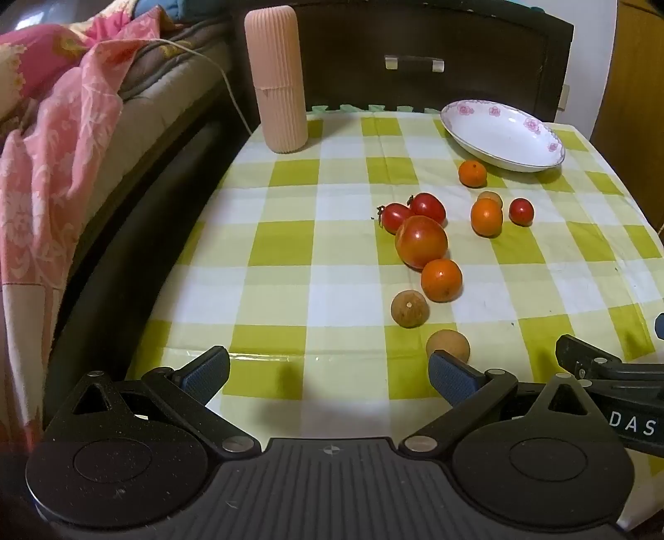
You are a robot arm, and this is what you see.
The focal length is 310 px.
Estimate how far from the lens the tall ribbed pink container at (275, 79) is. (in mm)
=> 293 mm
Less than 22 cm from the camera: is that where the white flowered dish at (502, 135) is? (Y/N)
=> N
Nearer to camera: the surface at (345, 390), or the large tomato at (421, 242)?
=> the surface at (345, 390)
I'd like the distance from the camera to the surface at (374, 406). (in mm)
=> 188 mm
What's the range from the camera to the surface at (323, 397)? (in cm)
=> 19 cm
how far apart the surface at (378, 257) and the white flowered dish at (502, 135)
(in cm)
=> 31 cm
